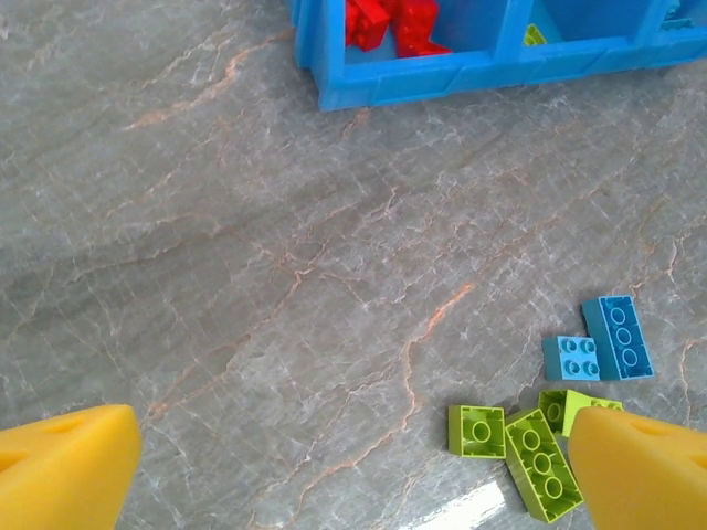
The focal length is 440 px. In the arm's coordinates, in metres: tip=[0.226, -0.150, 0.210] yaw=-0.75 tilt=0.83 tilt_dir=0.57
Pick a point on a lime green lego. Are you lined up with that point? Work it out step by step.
Lime green lego: pixel (541, 474)
Going straight down, the gripper lands at: (275, 422)
Offset right in the picture ≈ 0.174 m
Offset up in the picture ≈ -0.034 m
Picture right, in the arm's axes = (cos(yaw), sin(yaw)) = (cos(-0.75), sin(-0.75)) = (0.732, -0.682)
Picture up, in the arm's axes = (-sin(yaw), cos(yaw)) = (0.682, 0.732)
Move = offset right × picture right + offset up × picture up = 0.174 × (0.732, -0.682) + (-0.034) × (0.682, 0.732) = (0.104, -0.144) m
New position = tip + move = (0.226, -0.150) + (0.104, -0.144) = (0.330, -0.294) m
Length of the move = √(0.104² + (-0.144)²) = 0.178 m
Lined up (within 0.02 m)? 0.178 ≥ 0.02, so no
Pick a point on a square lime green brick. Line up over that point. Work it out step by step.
Square lime green brick: pixel (560, 405)
Going straight down, the gripper lands at: (275, 422)
Offset right in the picture ≈ 0.195 m
Offset up in the picture ≈ 0.009 m
Picture right, in the arm's axes = (cos(yaw), sin(yaw)) = (cos(-0.75), sin(-0.75)) = (0.732, -0.682)
Picture up, in the arm's axes = (-sin(yaw), cos(yaw)) = (0.682, 0.732)
Move = offset right × picture right + offset up × picture up = 0.195 × (0.732, -0.682) + 0.009 × (0.682, 0.732) = (0.149, -0.126) m
New position = tip + move = (0.226, -0.150) + (0.149, -0.126) = (0.375, -0.276) m
Length of the move = √(0.149² + (-0.126)²) = 0.195 m
Lined up before the move (within 0.02 m)? 0.195 ≥ 0.02, so no
